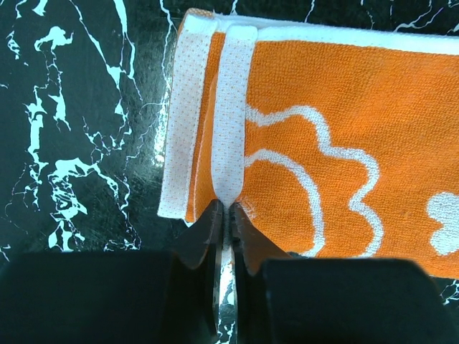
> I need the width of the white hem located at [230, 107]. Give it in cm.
1.6 cm
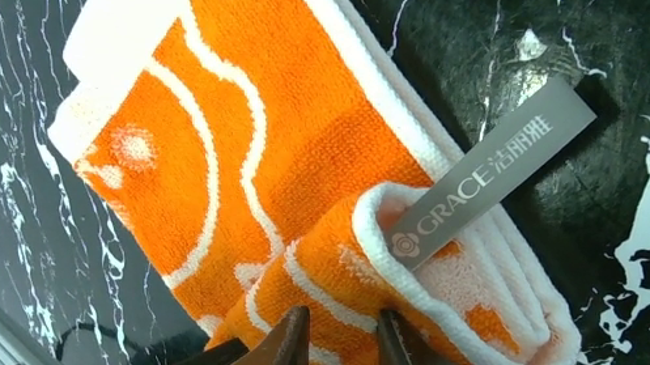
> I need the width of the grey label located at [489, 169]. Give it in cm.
1.3 cm
